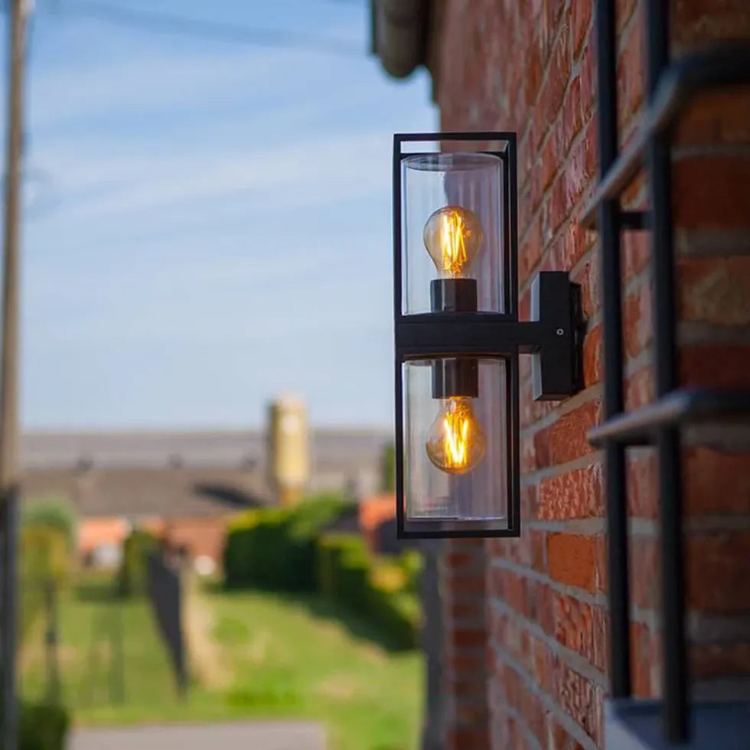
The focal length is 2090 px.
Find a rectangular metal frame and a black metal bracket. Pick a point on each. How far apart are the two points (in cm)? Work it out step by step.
Rectangular metal frame: pixel (461, 343), depth ~ 207.6 cm
Black metal bracket: pixel (510, 335), depth ~ 207.8 cm
Gap across the image ~ 4.9 cm
Depth gap = 207.8 - 207.6 = 0.2 cm
Total distance = sqrt(gap across the image**2 + depth gap**2) = sqrt(4.9**2 + 0.2**2) = 4.9 cm
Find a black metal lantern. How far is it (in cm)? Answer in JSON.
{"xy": [467, 337], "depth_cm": 207.7}
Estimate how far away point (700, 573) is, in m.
1.627
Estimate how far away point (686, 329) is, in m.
1.636
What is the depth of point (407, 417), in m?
2.151
